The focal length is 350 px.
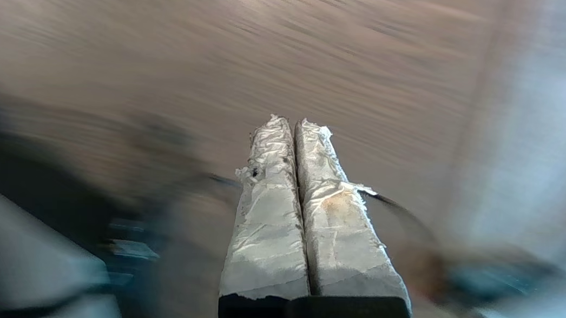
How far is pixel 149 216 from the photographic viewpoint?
59.0 cm

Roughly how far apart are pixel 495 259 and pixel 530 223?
0.10 metres

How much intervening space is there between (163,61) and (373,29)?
1.067 feet

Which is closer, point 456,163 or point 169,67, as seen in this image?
point 169,67

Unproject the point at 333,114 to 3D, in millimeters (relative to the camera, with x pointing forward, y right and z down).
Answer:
(590, 81, -73)

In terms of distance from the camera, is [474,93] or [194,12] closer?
[194,12]

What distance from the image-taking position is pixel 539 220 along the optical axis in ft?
2.48

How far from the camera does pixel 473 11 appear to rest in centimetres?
57.7

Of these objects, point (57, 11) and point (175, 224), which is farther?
point (175, 224)

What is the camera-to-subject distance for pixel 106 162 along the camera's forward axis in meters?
0.55

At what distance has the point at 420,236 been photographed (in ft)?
2.36

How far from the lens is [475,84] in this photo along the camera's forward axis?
62.8cm

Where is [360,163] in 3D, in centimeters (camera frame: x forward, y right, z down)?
(63.4, 13.5, 0.9)

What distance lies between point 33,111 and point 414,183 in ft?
2.14

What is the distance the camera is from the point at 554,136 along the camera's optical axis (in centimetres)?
68.8

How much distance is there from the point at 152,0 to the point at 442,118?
0.51 metres

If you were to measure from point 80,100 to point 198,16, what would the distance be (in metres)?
0.22

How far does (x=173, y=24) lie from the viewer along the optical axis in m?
0.49

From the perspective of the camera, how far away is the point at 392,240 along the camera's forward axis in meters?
0.71

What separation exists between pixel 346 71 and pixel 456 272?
1.658 feet

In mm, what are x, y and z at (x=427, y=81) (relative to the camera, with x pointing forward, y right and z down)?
(603, 241, -129)
